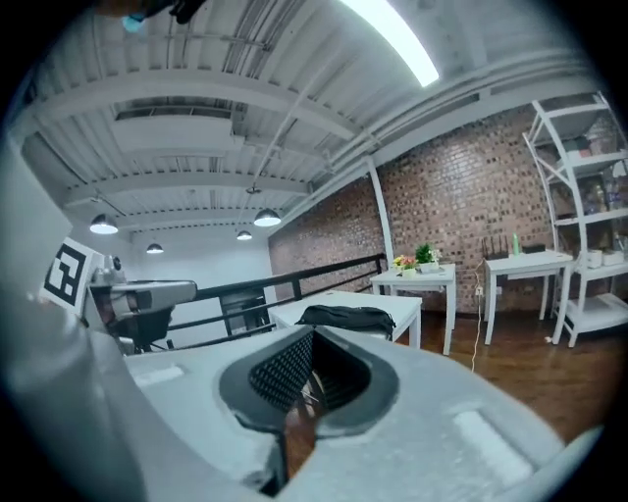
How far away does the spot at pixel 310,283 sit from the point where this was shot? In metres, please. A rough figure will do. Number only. 4.06
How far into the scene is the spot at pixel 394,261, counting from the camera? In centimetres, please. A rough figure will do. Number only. 155
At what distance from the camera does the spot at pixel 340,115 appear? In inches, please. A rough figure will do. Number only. 63
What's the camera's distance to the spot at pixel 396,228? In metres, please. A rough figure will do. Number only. 2.01
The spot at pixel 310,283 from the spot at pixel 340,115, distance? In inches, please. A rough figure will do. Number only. 148
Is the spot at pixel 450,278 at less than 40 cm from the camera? No
